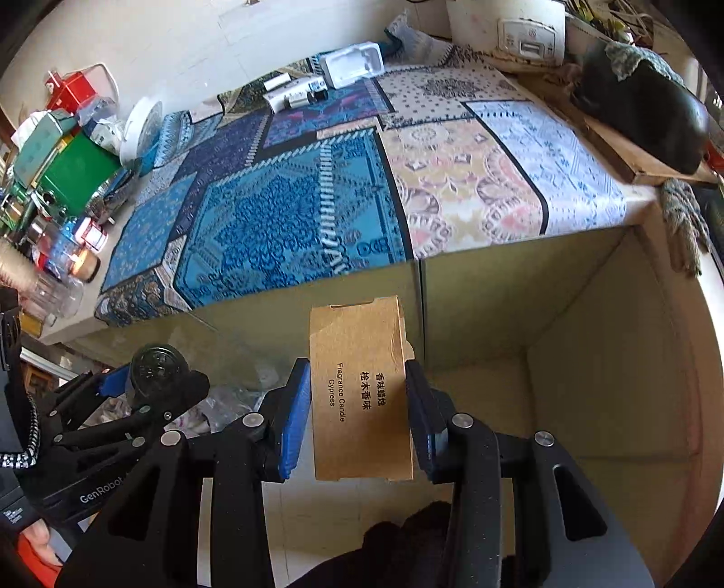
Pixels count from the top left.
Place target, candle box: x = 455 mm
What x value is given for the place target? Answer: 455 mm
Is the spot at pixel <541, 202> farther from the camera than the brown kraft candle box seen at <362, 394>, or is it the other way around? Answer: spot at pixel <541, 202>
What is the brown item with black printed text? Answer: It is a cardboard box labelled as a cypress fragrance candle.
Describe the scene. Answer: A black gripper with blue pads holds a brown cardboard box in front of a counter covered with a patchwork-patterned cloth. Assorted jars and containers crowd the left side, and a white appliance stands at the back right. Part of another black gripper device is visible at the lower left.
